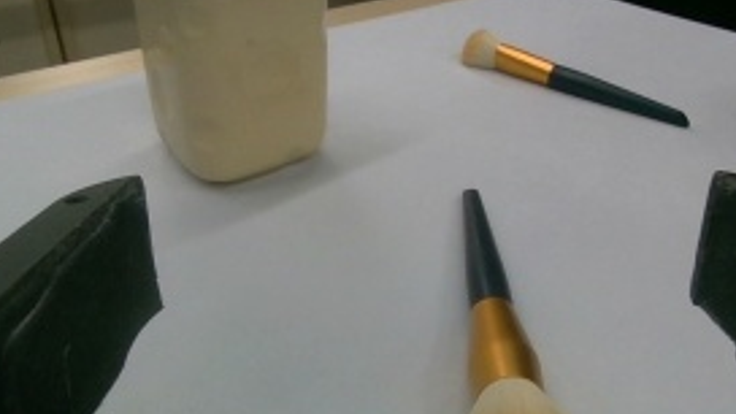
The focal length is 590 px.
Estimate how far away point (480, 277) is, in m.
0.238
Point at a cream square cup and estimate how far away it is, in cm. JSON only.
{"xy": [228, 58], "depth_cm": 27.3}
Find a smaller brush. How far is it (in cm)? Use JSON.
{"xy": [575, 82], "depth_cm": 42.2}
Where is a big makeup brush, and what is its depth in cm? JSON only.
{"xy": [501, 353], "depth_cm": 19.3}
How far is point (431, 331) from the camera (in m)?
0.233
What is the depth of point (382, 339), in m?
0.229
